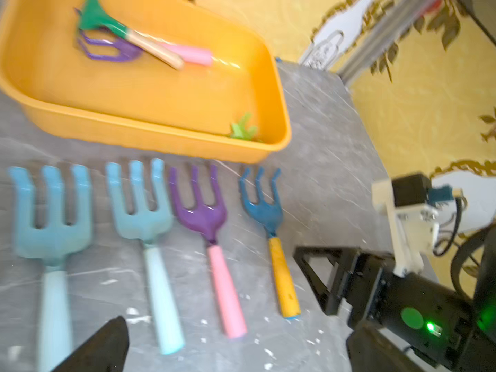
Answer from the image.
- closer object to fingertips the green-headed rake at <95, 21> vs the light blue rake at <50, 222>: The light blue rake.
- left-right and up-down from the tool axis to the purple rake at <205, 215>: Left: 2 inches, down: 3 inches.
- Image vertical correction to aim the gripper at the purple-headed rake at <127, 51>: Up.
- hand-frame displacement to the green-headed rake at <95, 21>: Left: 8 inches, up: 6 inches, forward: 13 inches.
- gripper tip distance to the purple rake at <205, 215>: 9 inches.
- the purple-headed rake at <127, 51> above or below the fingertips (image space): Above.
